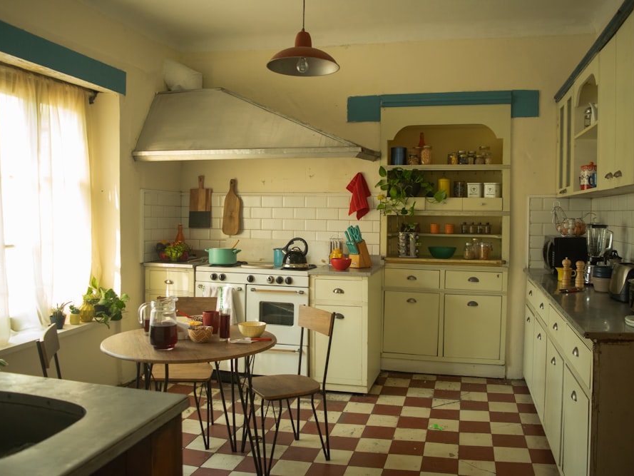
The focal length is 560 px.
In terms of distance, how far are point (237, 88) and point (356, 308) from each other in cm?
245

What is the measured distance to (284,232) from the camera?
209 inches

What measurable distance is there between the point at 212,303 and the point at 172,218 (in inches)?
77.0

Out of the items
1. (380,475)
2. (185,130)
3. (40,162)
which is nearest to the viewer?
(380,475)

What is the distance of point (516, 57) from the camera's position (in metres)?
4.79

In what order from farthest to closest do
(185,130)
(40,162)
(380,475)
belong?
(185,130)
(40,162)
(380,475)

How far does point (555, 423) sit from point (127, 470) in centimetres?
243

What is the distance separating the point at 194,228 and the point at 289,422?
2.39m

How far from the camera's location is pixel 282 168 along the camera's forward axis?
530 cm

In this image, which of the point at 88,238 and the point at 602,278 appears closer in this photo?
the point at 602,278

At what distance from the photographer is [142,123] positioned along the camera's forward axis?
488cm

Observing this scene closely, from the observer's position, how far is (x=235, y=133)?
466 cm

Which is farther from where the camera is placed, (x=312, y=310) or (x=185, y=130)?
(x=185, y=130)

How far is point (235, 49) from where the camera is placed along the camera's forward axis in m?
5.35

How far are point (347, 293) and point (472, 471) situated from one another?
1.69 metres

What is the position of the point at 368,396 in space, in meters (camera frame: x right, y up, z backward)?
(0.41, -1.26, -4.43)

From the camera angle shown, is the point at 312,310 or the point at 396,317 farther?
the point at 396,317

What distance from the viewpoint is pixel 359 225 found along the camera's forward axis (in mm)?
5109

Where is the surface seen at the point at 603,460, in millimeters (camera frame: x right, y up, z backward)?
(1180, -916, -2266)

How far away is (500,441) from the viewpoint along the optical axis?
11.7ft

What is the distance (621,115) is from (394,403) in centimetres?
255

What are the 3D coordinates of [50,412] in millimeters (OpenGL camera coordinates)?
(-768, -501, -1626)

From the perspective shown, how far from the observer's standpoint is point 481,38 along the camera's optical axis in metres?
4.84
